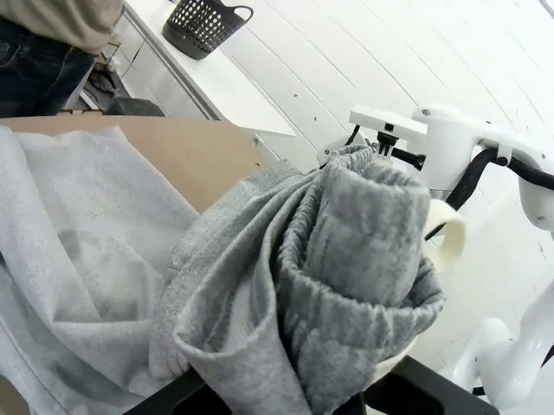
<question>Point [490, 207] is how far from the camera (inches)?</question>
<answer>It's roughly 54.9 in from the lens.</answer>
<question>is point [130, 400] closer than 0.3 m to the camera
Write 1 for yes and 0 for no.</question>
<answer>1</answer>
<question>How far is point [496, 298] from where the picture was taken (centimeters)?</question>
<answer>The depth is 146.5 cm.</answer>
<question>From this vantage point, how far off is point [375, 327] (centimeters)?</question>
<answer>That's 7.2 cm.</answer>
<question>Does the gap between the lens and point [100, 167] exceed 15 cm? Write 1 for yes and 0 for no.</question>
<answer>1</answer>
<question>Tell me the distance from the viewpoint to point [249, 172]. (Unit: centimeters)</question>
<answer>The depth is 64.8 cm.</answer>
